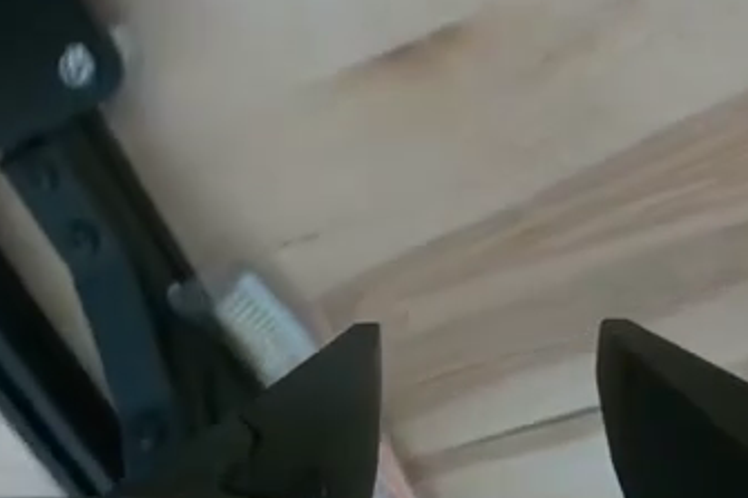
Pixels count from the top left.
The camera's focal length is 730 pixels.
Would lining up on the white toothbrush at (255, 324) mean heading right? no
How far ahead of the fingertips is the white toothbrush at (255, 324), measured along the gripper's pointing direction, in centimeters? 10.3cm
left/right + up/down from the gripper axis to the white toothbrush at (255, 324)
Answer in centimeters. left: 6.5cm, down: 5.0cm
